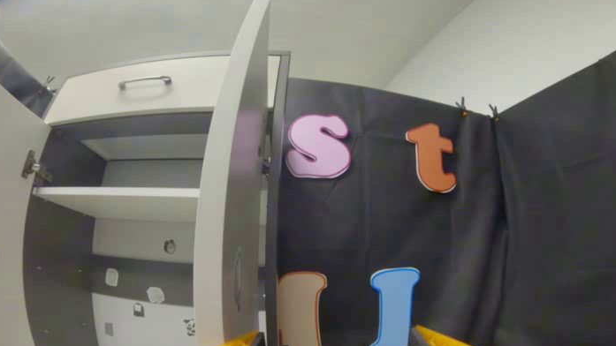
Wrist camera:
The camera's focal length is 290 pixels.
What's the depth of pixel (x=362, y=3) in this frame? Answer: The depth is 1.506m.
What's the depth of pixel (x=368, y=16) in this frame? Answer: The depth is 1.618m.
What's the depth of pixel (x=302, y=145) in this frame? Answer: The depth is 0.887m.
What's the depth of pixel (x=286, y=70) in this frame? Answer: The depth is 0.523m.
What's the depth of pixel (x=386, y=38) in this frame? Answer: The depth is 1.811m.
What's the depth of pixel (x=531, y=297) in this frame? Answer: The depth is 0.600m.
